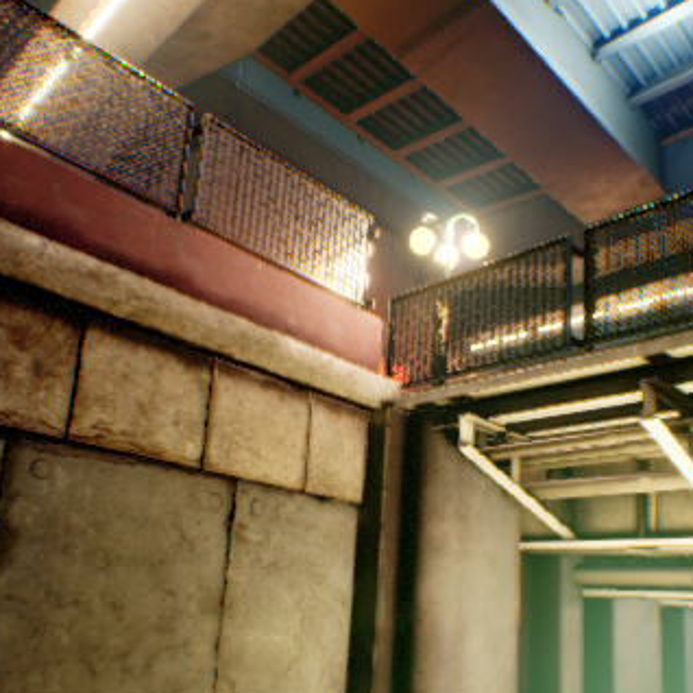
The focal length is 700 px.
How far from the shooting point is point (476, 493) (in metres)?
7.52

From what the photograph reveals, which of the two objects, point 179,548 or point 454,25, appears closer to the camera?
point 179,548

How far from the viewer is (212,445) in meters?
6.23

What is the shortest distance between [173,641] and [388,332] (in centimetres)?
436

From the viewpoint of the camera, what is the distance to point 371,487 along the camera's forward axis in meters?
7.39

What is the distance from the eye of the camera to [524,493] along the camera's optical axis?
23.8 ft

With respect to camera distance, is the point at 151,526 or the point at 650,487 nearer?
the point at 151,526

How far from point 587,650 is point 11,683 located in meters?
7.60

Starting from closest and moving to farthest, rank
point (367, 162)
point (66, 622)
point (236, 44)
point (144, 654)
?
1. point (66, 622)
2. point (144, 654)
3. point (236, 44)
4. point (367, 162)

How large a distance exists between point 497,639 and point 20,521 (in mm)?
5037

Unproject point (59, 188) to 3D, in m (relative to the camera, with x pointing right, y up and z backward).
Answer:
(-2.35, 1.23, -6.06)

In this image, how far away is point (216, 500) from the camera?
20.3 feet

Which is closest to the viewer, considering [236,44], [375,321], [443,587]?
[443,587]

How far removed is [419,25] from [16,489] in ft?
37.1

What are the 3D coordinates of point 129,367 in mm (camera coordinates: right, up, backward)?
(-1795, -214, -5860)

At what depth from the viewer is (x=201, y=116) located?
1883cm

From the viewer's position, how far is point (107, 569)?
531cm

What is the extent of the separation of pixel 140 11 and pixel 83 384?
8179 mm

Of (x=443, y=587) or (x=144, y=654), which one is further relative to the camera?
(x=443, y=587)

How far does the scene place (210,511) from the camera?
6100 mm

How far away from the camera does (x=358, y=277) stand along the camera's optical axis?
8.80 meters

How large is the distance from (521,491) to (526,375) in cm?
138

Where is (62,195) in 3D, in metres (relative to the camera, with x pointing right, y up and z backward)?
(-2.33, 1.18, -6.06)
